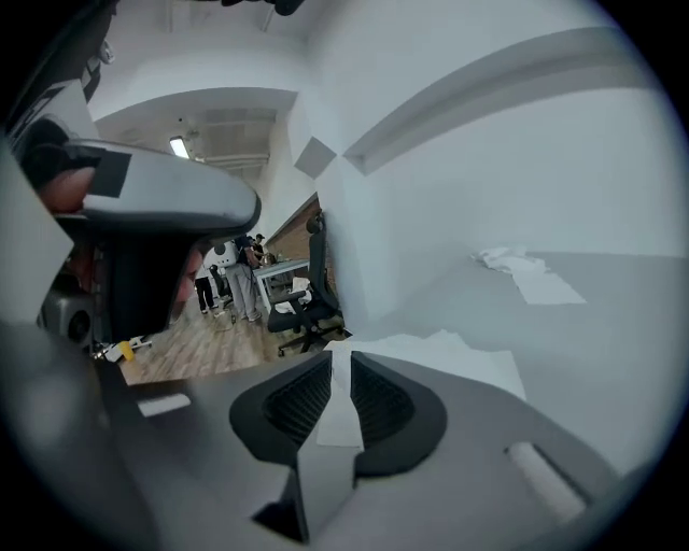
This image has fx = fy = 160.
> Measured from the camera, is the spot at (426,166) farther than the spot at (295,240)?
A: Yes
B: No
B: No
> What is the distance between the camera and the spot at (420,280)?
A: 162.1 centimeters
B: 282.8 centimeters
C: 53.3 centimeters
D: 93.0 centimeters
D: 93.0 centimeters
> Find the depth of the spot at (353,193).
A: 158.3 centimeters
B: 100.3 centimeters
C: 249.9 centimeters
B: 100.3 centimeters
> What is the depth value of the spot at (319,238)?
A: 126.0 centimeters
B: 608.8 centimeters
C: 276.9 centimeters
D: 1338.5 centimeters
A: 126.0 centimeters
